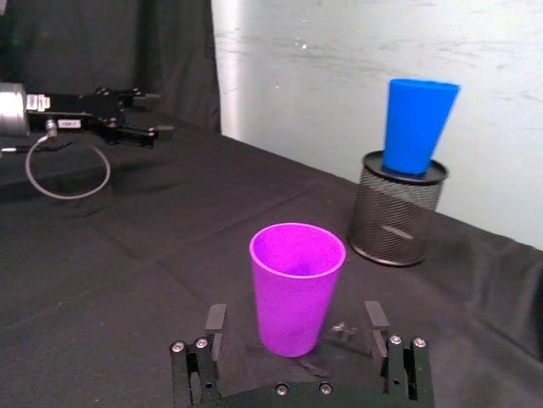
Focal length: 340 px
What's the span of the purple cup at 297,258 along its longest direction? Answer in a sentence. Answer: The object referred to as the purple cup at 297,258 is roughly 0.095 m long.
gripper aperture needed for the purple cup at 297,258? Answer in a sentence. Answer: The width of the purple cup at 297,258 is 0.053 m.
Looking at this photo, is the small white label at 64,123 or the blue cup at 419,104 farther from where the picture was taken? Answer in a sentence. Answer: Between the small white label at 64,123 and the blue cup at 419,104, the more distant from the lens is the small white label.
